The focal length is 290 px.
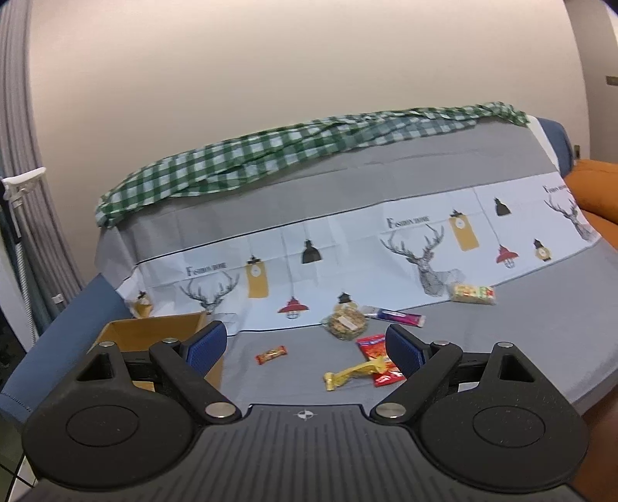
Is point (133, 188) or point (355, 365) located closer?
point (355, 365)

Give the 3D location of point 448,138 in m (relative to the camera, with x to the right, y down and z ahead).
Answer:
(0.455, -0.385, 0.794)

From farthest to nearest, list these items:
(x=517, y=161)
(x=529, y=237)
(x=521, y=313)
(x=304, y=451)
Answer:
(x=517, y=161) → (x=529, y=237) → (x=521, y=313) → (x=304, y=451)

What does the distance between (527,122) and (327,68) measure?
790 mm

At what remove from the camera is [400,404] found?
0.06 metres

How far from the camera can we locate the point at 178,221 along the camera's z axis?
810mm

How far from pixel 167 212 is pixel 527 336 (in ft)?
3.26

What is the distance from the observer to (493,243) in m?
0.69

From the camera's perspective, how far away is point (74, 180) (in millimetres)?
874

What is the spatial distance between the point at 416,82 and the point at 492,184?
0.44 m

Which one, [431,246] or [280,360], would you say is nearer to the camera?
[280,360]

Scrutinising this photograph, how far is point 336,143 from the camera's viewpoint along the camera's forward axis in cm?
78.6

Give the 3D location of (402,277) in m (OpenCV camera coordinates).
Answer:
(0.246, 0.049, 0.716)

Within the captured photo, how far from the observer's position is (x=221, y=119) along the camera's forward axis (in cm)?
85.8

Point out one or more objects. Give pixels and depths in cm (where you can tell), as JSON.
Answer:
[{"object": "yellow wrapper", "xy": [353, 373], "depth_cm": 49.2}, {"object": "cloth-covered tabletop", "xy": [483, 348]}, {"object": "purple stick", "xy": [396, 317]}, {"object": "small orange bar", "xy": [271, 354], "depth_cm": 59.5}, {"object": "round clear bag", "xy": [345, 325]}, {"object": "cereal bar", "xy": [473, 294], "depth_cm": 60.6}]

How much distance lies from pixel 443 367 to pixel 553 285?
76.5 cm

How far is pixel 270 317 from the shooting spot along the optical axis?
721 mm

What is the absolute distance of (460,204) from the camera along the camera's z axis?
752mm
